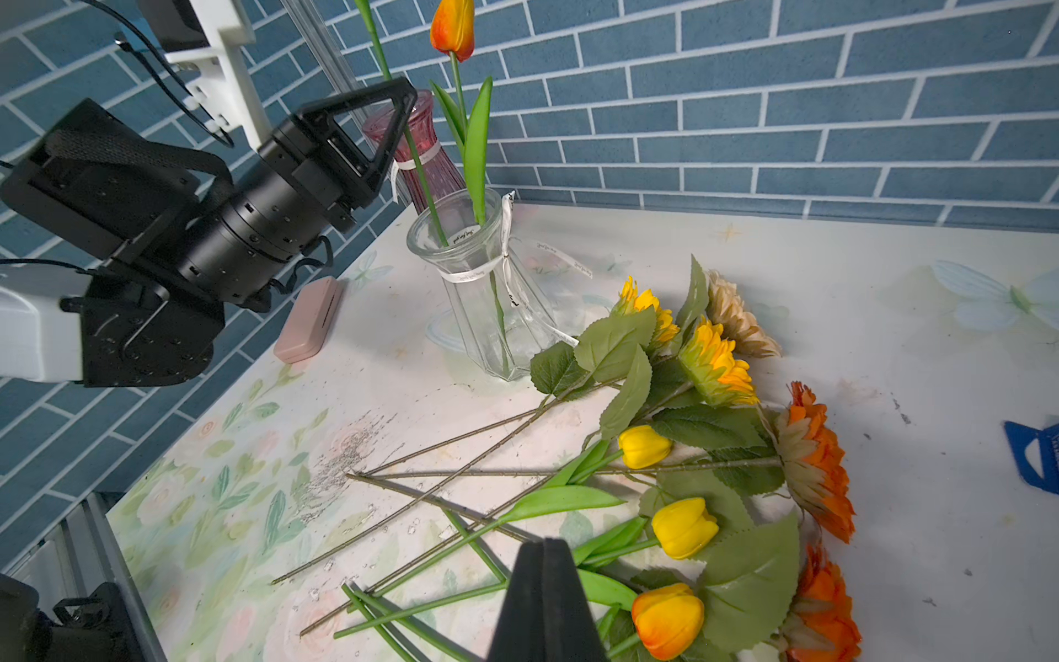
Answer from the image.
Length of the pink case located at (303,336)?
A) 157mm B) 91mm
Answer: A)
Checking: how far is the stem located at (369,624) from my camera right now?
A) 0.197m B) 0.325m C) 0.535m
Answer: B)
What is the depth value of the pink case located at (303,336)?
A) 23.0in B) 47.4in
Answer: A)
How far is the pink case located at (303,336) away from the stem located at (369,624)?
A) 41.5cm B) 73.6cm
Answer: A)
